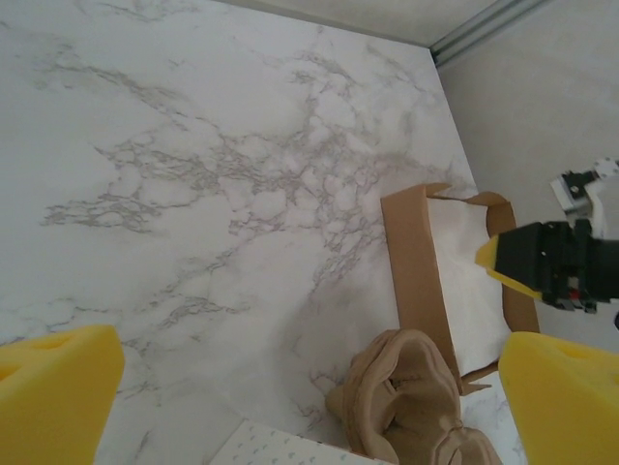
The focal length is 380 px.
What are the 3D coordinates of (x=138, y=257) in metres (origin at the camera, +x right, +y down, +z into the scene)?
(-0.108, 0.017, 0.241)

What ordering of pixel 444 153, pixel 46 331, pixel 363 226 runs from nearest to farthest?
pixel 46 331 → pixel 363 226 → pixel 444 153

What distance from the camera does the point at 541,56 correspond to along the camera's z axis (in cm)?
55.3

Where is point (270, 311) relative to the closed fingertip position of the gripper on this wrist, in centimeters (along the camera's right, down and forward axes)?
(-3.0, 3.3, 20.0)

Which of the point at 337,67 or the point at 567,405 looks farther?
the point at 337,67

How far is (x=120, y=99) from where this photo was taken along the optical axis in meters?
0.257

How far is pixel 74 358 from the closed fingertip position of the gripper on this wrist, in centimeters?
5.2

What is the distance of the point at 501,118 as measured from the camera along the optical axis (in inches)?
23.93

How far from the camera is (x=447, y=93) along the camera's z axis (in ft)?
2.165

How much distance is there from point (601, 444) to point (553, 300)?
0.355m

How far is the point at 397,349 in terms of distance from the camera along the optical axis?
0.932ft

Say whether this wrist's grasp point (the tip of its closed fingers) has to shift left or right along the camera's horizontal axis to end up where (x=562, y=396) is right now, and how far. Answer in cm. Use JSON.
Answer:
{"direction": "right", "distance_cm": 4.9}

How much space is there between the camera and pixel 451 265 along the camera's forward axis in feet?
1.448

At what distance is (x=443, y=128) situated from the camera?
0.560 meters

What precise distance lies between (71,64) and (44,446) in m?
0.249

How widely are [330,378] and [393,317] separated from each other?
104mm

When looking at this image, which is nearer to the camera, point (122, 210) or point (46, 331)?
point (46, 331)

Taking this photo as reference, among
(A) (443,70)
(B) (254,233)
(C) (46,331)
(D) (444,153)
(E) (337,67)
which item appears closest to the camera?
(C) (46,331)

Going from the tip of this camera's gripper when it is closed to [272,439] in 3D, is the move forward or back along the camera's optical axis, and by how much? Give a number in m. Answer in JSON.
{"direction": "forward", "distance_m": 0.140}

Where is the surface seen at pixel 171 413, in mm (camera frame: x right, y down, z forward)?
(-84, 113, 232)

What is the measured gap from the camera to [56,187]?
221 mm

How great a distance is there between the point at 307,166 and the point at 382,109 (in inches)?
6.50

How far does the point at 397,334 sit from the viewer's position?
291 mm

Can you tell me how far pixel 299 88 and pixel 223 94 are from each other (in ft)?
0.300

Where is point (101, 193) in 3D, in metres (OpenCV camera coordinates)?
(-0.130, -0.023, 0.235)

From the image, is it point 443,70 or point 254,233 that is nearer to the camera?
point 254,233

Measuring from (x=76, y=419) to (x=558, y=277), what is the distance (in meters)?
0.370
